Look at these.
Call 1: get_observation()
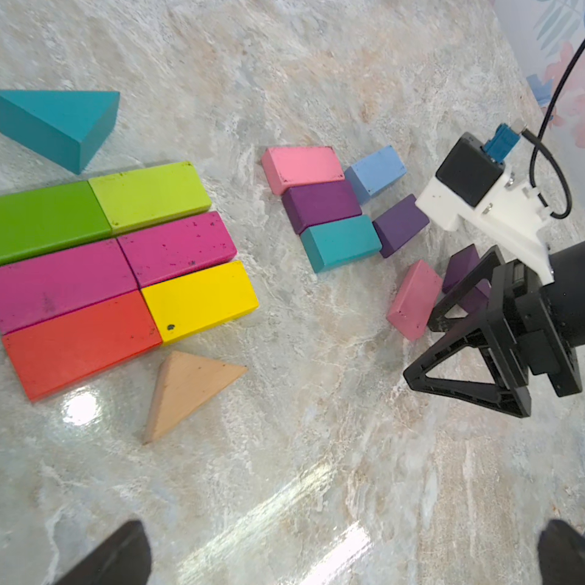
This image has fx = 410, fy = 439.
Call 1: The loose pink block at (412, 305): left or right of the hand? right
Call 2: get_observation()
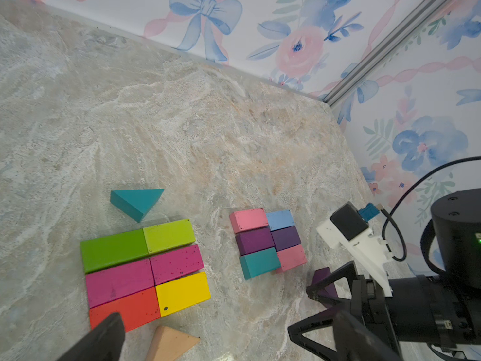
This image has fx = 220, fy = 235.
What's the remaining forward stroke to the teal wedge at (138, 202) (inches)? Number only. 6.1
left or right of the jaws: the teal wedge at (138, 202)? left
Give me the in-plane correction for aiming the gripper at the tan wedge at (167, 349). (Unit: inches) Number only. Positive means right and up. [-2.3, -4.9]
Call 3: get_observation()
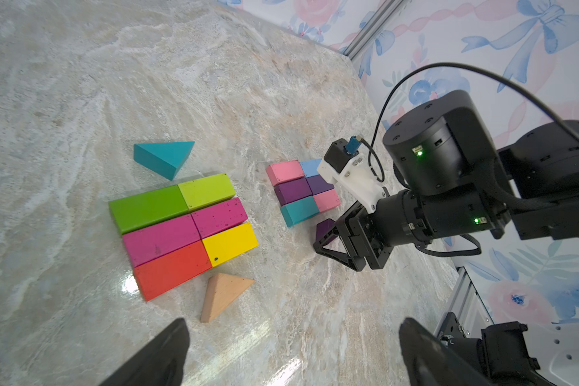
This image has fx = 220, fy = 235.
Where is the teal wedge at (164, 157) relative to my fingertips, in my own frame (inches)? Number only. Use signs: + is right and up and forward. [-5.2, +0.9, +6.2]
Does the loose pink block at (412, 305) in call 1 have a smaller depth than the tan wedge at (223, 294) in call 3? No
